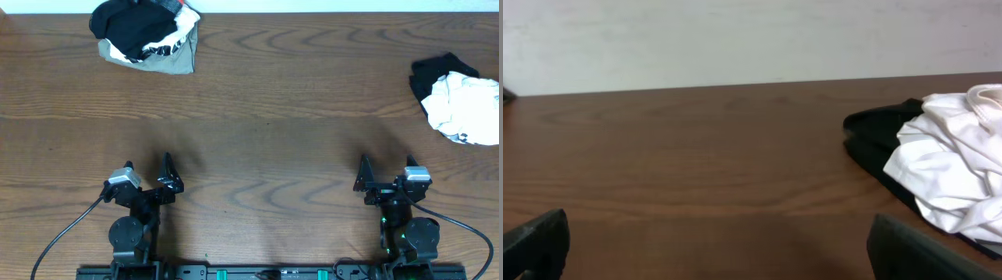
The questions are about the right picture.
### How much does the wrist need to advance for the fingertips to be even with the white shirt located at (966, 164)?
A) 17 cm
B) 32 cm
A) 17 cm

